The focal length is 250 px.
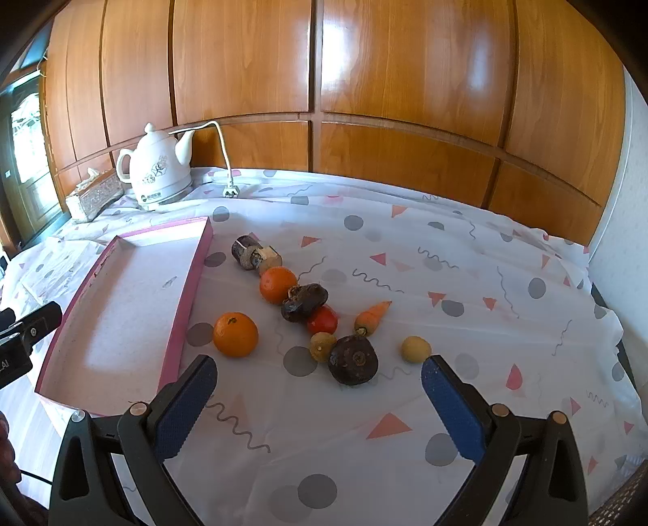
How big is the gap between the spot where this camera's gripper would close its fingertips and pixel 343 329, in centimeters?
12.1

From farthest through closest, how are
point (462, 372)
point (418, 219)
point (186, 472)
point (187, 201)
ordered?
1. point (187, 201)
2. point (418, 219)
3. point (462, 372)
4. point (186, 472)

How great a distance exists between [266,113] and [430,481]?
642 millimetres

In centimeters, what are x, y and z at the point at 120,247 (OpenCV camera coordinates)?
(-34.7, -6.1, 33.1)

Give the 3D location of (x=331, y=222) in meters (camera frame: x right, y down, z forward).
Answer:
(0.021, -0.097, 0.396)

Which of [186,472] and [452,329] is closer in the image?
[186,472]

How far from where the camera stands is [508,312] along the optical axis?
0.265 m

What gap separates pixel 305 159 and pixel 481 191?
0.392 metres

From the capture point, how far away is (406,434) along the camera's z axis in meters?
0.163

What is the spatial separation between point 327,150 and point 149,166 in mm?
392

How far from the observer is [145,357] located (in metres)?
0.197

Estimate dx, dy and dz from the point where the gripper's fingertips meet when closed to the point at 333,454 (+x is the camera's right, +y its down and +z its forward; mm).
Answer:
(10, 92, 24)

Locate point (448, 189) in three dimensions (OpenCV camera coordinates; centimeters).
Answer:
(27.6, -19.5, 45.0)

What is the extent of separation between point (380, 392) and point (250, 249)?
21.4 cm

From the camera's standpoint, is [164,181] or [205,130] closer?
[164,181]

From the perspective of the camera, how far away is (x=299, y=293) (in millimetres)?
232

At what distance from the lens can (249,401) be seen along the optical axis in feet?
0.600

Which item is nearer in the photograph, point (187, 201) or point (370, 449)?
point (370, 449)

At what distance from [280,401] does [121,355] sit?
0.589 feet

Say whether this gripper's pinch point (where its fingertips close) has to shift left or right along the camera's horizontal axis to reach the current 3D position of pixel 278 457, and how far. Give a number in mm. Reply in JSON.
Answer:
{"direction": "left", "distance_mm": 31}

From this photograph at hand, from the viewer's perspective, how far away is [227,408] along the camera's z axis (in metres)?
0.176

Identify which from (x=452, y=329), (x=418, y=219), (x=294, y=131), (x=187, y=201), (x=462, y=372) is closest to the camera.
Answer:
(x=462, y=372)

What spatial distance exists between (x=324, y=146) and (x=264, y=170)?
145 millimetres

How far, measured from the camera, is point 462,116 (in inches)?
13.43

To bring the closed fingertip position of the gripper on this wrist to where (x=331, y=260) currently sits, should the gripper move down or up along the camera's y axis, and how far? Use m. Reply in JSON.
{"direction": "up", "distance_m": 0.065}

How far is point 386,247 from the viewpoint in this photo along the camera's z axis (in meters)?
0.362

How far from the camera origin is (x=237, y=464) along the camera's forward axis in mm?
141
